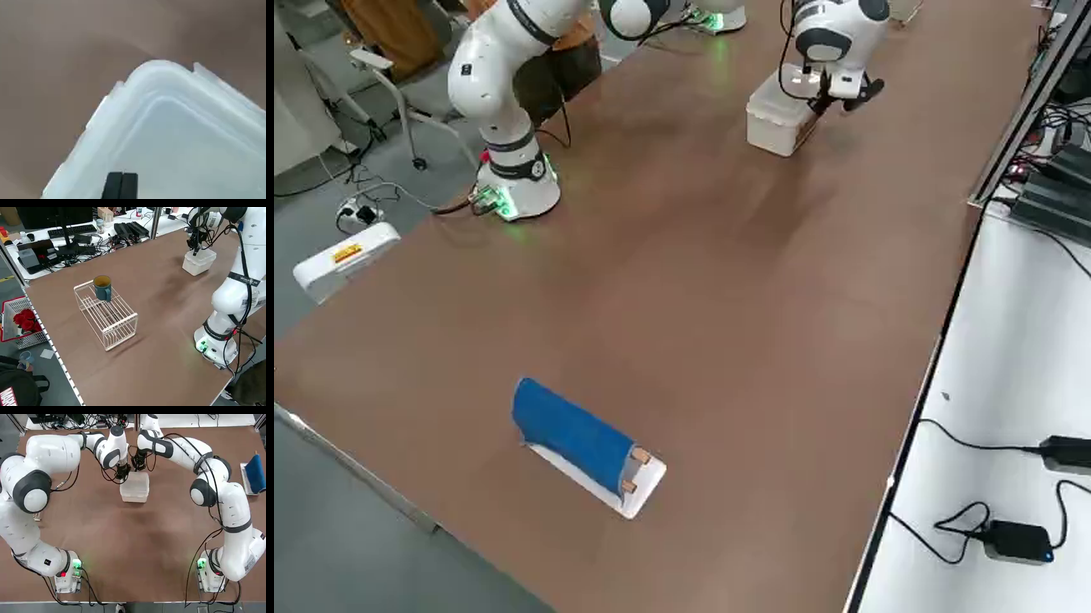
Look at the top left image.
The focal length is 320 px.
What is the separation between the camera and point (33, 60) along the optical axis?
287 mm

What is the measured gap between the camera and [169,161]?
285 millimetres

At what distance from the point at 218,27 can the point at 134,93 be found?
13.7cm

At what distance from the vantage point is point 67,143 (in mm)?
302

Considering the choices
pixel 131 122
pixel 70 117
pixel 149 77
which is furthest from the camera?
pixel 70 117

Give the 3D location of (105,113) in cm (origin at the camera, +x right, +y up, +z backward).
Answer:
(-1.5, -0.8, -18.1)

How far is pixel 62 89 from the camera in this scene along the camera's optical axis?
0.292 m

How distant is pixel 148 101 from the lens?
0.255 m

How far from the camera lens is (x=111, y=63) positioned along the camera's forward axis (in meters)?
0.285

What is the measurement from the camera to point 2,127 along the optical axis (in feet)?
0.990

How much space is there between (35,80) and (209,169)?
0.176 meters

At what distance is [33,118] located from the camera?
0.979 feet

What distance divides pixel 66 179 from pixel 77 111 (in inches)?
4.44

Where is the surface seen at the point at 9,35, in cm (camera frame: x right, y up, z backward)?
(-11.0, 5.7, -28.3)

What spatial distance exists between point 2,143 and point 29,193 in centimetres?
5.5

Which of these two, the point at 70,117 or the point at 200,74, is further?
the point at 70,117

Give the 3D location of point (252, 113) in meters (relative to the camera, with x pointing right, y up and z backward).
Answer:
(0.066, -0.008, -0.174)

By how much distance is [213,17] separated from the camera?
10.76 inches

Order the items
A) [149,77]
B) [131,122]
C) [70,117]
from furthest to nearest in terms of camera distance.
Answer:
1. [70,117]
2. [131,122]
3. [149,77]

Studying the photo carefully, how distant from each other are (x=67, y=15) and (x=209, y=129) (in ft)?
0.522

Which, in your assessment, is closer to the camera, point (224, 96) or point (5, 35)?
point (224, 96)

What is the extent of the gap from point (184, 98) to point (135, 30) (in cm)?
12.8
